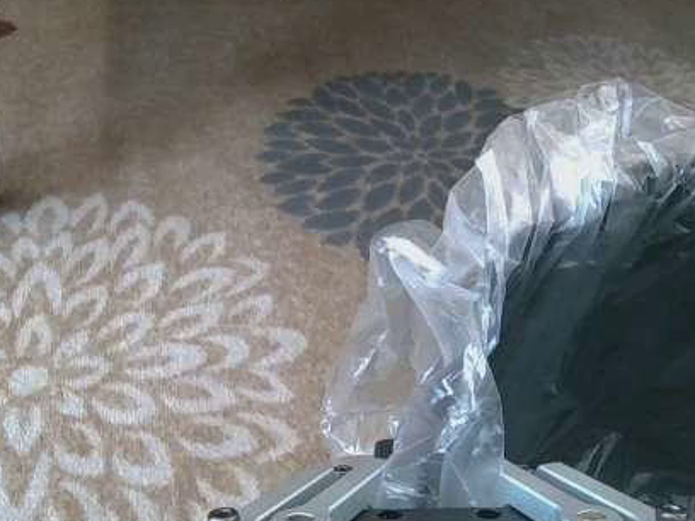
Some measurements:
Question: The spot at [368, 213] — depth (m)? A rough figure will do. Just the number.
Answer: 0.73

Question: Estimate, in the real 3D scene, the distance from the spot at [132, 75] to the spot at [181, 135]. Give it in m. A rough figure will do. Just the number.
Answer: 0.14

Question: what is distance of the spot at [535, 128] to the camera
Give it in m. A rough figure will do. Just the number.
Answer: 0.20

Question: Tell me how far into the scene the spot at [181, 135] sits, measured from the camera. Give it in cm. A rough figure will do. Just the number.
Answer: 80

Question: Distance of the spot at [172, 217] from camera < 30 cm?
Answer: No

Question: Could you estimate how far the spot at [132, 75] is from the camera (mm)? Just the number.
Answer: 879

